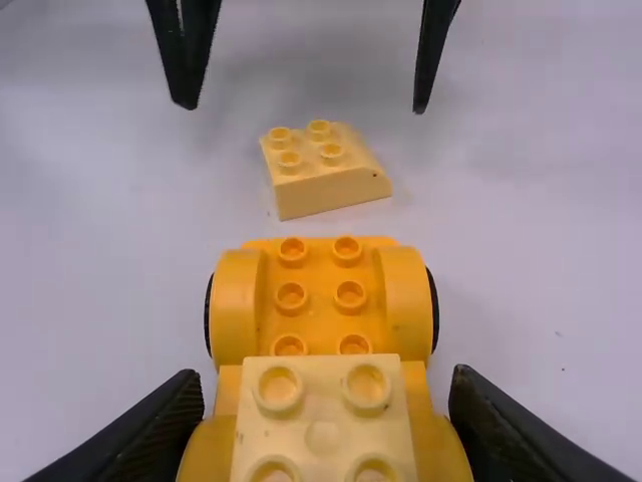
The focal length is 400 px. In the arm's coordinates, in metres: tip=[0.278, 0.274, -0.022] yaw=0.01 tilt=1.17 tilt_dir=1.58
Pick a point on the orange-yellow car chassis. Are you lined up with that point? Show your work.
Orange-yellow car chassis: at (321, 270)
Spot straight below the gripper: (325, 390)
Error right in the picture ≈ -0.001 m
Error up in the picture ≈ 0.032 m
Picture right, in the arm's axes = (cos(yaw), sin(yaw)) = (cos(0.01), sin(0.01)) = (1.000, 0.010)
Picture up, in the arm's axes = (-sin(yaw), cos(yaw)) = (-0.010, 1.000)
Move = error right * picture right + error up * picture up = -0.001 * (1.000, 0.010) + 0.032 * (-0.010, 1.000) = (-0.001, 0.032) m
Goal = tip + move = (0.278, 0.274) + (-0.001, 0.032) = (0.277, 0.306) m
Distance to move = sqrt((-0.001)^2 + 0.032^2) = 0.032 m
Lined up (within 0.02 m)? 0.032 >= 0.02, so no
